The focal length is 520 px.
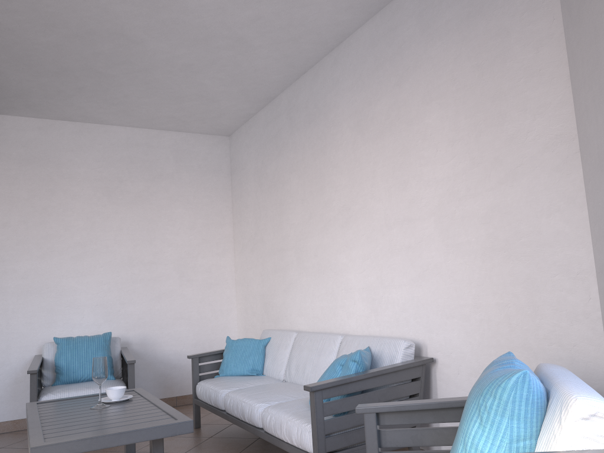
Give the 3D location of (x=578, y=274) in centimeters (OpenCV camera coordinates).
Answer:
(119, 21, 224)

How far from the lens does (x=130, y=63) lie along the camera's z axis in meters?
4.06

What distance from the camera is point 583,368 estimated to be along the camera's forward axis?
2222 millimetres

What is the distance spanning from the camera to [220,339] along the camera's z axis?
18.5ft

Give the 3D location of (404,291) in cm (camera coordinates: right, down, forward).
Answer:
(64, 40, 326)

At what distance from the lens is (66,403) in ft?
10.6

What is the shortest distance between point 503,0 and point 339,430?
2.31 metres

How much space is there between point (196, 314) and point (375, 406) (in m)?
3.79

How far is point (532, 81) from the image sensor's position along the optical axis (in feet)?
8.05

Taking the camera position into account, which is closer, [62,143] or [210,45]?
[210,45]

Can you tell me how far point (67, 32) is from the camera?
11.6 ft

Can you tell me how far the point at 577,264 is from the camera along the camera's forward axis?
2.25 m

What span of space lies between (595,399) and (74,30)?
3621 mm

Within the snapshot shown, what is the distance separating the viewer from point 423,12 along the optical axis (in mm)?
3123

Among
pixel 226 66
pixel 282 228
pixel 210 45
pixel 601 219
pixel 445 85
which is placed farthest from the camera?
pixel 282 228

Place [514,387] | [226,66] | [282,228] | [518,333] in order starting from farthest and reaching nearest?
[282,228], [226,66], [518,333], [514,387]

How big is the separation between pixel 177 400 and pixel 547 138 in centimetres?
436

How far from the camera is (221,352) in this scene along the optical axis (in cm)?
453

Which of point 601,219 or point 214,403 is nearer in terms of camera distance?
point 601,219

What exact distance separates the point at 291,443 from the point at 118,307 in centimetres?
297

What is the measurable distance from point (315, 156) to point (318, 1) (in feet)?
4.12

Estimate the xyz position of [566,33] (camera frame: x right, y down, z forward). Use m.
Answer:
(1.15, -0.84, 2.28)

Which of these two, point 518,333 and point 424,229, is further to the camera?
point 424,229
